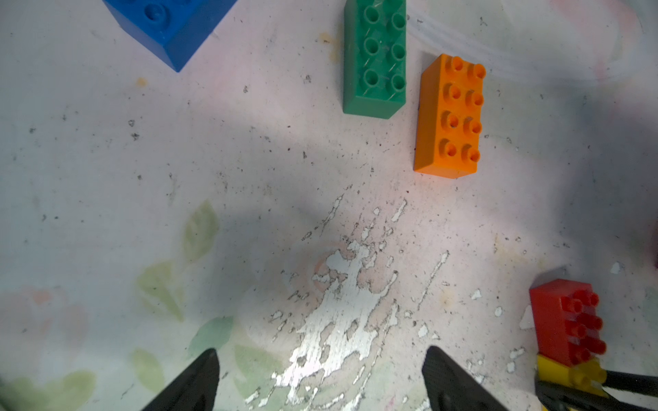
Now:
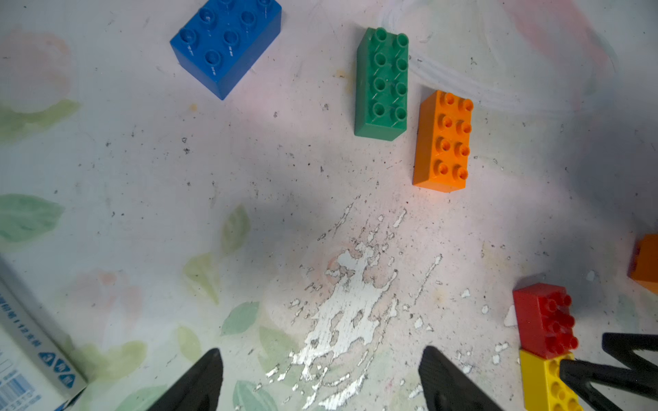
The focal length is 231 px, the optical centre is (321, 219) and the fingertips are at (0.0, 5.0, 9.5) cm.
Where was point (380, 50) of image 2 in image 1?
[372, 4]
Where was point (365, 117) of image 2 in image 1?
[355, 89]
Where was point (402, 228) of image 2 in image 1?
[402, 223]
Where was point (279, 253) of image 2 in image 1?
[255, 257]
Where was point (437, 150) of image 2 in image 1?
[443, 128]
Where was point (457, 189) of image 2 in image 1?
[465, 175]
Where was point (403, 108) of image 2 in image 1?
[401, 76]
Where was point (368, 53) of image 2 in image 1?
[357, 8]
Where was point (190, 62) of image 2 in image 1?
[131, 24]
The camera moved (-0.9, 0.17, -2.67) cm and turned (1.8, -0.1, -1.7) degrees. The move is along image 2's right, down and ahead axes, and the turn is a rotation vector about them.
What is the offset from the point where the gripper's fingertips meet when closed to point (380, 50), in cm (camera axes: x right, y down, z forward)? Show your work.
In image 1: (372, 4)
Lens distortion: small
With the camera's turn undone = (372, 4) rotated by (-1.8, 0.1, 1.7) degrees = (377, 19)
Disparity in y = 19 - 50 = -31 px
Pixels from centre = 19 - 219 = -200 px
Depth = (focal length × move down - pixels from centre × move ahead) / disparity = (231 × 0.17 - (-200) × (-2.67)) / (-31) = (39.27 - 534) / (-31) = -494.73 / (-31) = 16.0 cm
Right of the camera ≈ 4.1 cm
Down from the camera ≈ -11.0 cm
Offset = (right, down, depth) - fingertips = (4.1, -11.0, 16.0) - (0.0, 5.0, 9.5) = (4.1, -16.0, 6.5) cm
Would the fingertips close on that exact spot? no
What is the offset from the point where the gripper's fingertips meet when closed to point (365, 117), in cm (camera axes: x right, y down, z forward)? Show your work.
In image 1: (355, 89)
Lens distortion: small
With the camera's turn undone = (355, 89) rotated by (-1.8, 0.1, 1.7) degrees = (359, 99)
Disparity in y = 99 - 117 = -18 px
Pixels from centre = 99 - 219 = -120 px
Depth = (focal length × move down - pixels from centre × move ahead) / disparity = (231 × 0.17 - (-120) × (-2.67)) / (-18) = (39.27 - 320.4) / (-18) = -281.13 / (-18) = 15.6 cm
Right of the camera ≈ 2.9 cm
Down from the camera ≈ -6.4 cm
Offset = (right, down, depth) - fingertips = (2.9, -6.4, 15.6) - (0.0, 5.0, 9.5) = (2.9, -11.4, 6.1) cm
Would the fingertips close on that exact spot? no
